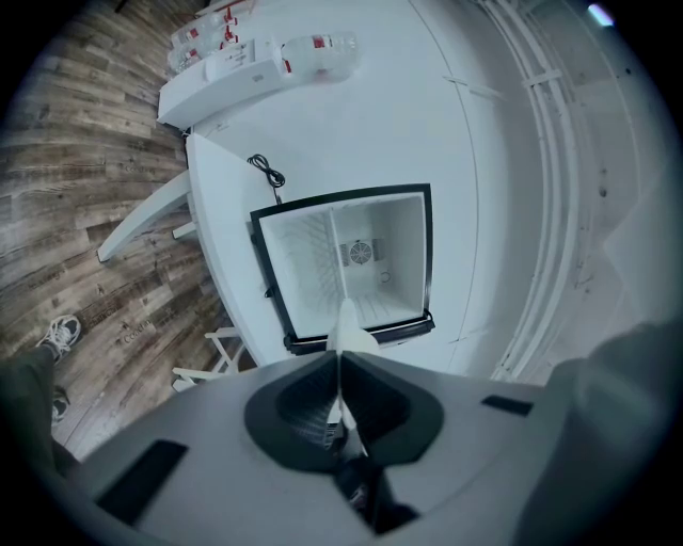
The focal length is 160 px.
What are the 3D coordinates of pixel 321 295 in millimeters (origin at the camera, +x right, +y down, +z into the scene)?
(-77, 101, 664)

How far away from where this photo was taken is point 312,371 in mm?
79

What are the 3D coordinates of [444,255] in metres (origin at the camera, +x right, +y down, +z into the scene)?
(0.707, -0.112, 0.981)

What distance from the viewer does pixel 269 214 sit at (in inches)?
14.00

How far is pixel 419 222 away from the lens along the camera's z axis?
39.6 centimetres

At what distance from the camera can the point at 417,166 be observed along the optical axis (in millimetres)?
708

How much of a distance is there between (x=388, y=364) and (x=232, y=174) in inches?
18.73

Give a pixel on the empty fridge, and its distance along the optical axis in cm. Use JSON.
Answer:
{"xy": [353, 268], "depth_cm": 63.2}

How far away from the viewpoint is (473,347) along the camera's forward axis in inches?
59.39

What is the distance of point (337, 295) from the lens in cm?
66.3

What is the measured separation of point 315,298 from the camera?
664 millimetres

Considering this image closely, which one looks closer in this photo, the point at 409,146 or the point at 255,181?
the point at 255,181

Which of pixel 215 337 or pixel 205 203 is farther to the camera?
pixel 215 337

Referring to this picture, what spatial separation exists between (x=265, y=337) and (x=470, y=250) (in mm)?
1323

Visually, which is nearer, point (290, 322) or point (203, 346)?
point (290, 322)

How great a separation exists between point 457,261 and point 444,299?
0.318 metres

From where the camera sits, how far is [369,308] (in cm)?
55.7

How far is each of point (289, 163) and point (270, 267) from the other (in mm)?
546
